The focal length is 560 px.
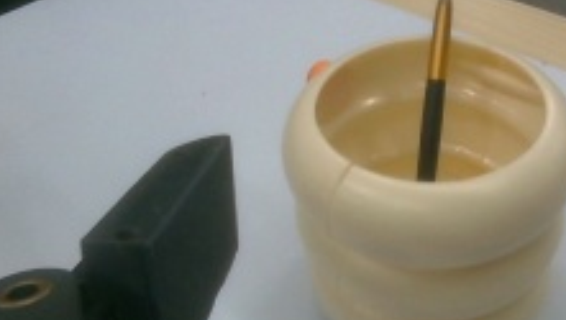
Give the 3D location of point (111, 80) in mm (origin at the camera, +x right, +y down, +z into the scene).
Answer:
(-118, -56, 408)

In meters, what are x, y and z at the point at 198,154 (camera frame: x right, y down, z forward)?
(-0.013, -0.001, 0.095)

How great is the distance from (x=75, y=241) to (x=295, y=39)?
0.205m

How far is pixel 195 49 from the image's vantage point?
0.422m

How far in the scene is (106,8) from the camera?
48.8 cm

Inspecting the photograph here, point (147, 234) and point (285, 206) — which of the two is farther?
point (285, 206)

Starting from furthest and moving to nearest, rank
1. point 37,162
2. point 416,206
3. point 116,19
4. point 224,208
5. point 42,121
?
point 116,19 → point 42,121 → point 37,162 → point 416,206 → point 224,208

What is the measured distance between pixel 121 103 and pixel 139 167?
6.8 cm

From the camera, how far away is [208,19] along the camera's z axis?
454mm

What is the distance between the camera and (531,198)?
0.161m

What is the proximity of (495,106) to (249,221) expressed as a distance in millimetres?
138

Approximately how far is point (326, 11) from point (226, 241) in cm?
36.6

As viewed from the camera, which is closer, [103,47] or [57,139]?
[57,139]

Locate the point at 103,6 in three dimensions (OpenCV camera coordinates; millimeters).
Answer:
(-151, -132, 494)

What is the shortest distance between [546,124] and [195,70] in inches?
11.03

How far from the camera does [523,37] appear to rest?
0.407 metres

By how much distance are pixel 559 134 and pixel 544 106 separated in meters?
0.018

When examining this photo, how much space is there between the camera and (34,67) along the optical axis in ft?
1.427

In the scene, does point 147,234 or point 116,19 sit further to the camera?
point 116,19

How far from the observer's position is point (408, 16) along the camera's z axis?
41.5cm

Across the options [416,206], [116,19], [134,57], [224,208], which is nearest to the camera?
[224,208]

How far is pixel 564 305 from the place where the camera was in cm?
22.8

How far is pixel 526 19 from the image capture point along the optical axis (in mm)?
424
